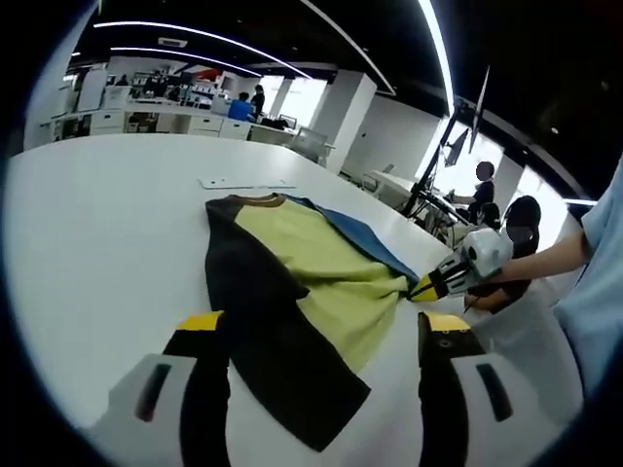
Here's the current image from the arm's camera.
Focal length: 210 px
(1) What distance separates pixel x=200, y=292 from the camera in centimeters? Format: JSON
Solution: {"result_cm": 18.6}
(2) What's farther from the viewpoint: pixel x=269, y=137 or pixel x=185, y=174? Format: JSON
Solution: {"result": "pixel x=269, y=137"}
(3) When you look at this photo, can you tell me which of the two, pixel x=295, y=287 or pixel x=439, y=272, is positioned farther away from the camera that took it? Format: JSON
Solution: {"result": "pixel x=439, y=272"}
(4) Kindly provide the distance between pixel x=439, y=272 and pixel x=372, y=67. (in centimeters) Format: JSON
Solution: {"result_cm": 425.0}
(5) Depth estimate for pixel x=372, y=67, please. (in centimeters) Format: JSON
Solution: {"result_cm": 298.6}
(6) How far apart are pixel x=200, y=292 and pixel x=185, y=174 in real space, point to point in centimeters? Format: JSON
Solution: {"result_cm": 34.4}
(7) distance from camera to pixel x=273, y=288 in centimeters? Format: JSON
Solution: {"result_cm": 20.7}
